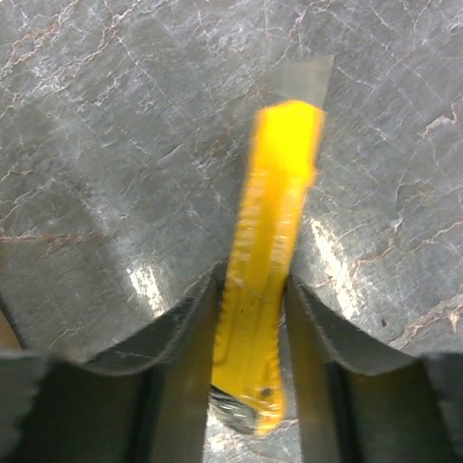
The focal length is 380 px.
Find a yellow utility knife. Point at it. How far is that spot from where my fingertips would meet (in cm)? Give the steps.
Where the fingertips would meet: at (251, 285), depth ≈ 14.9 cm
Yellow utility knife: at (246, 381), depth ≈ 14.3 cm
Ahead = object depth - fingertip depth = 14.3 - 14.9 = -0.6 cm
Right of the fingertips ≈ -0.2 cm
Down from the fingertips ≈ 3.6 cm
Straight-line distance = sqrt(ahead^2 + right^2 + down^2) = sqrt((-0.6)^2 + (-0.2)^2 + 3.6^2) = 3.7 cm
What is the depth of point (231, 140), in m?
0.151
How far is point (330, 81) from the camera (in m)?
0.149
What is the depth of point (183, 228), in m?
0.153
